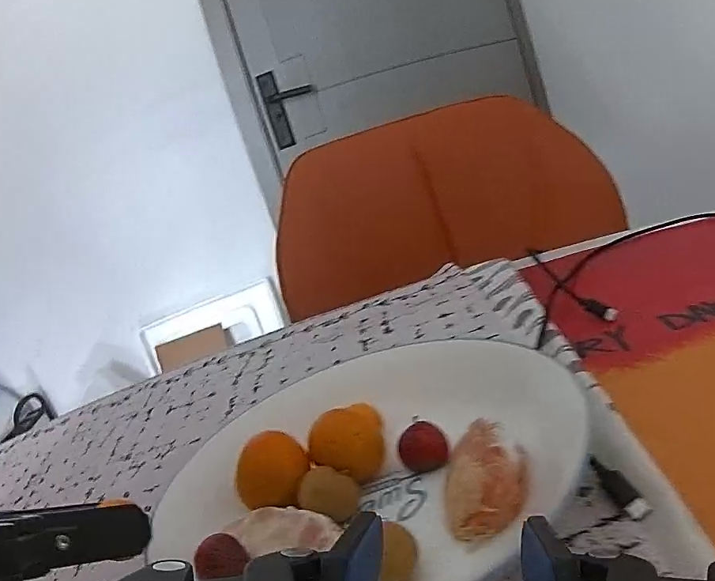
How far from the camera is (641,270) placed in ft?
1.457

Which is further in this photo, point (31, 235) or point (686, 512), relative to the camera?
point (31, 235)

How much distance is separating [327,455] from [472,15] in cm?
166.7

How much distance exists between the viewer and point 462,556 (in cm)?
21.2

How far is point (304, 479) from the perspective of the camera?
262mm

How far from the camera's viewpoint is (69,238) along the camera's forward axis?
1.774 metres

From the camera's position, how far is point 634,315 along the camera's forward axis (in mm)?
376

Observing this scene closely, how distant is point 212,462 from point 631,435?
0.701 feet

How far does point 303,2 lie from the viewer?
63.14 inches

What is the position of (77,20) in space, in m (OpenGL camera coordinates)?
(-0.909, 0.880, -1.584)

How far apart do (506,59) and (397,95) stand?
349 millimetres

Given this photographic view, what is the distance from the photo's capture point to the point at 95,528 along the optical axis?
161 mm

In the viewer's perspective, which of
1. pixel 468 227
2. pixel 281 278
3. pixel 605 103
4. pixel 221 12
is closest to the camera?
pixel 281 278

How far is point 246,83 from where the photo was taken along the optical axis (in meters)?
1.659

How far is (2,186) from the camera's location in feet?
5.614

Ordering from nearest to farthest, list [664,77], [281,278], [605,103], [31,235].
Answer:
[281,278] < [664,77] < [605,103] < [31,235]

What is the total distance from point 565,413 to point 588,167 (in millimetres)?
621

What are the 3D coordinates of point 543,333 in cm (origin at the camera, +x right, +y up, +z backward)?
(11.4, -2.5, -35.1)

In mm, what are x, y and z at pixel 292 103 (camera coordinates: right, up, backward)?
(-202, 555, -1684)

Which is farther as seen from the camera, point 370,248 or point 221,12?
point 221,12

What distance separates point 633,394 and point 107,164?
1772 mm

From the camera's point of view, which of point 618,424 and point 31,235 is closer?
point 618,424

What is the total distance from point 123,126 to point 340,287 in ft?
4.183
